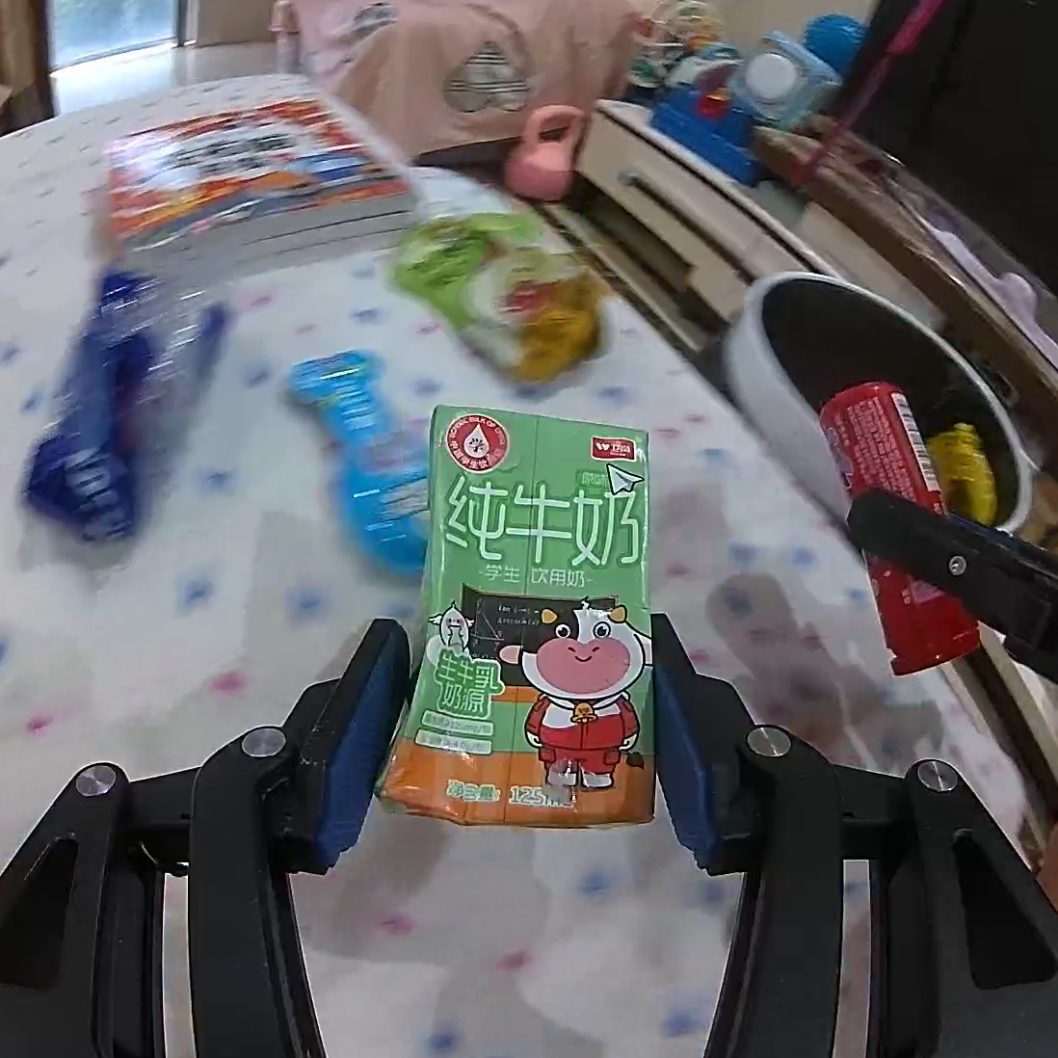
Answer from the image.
> Quick check: the green milk carton wider than 10 centimetres?
No.
> At what distance from the camera does the can appear? A rough figure will do. Don't use digits.
Sixteen centimetres.
> Please tell me the depth of the light-blue pouch at 370,463 as seen from the camera. A rough figure will do. Don't use digits.
Nineteen centimetres.
> The green-yellow pouch at 514,299 and the blue wrapper: which of them is farther from the lens?
The green-yellow pouch.
> depth from camera for the green milk carton
A rough figure will do. Don't use digits.
Eleven centimetres.
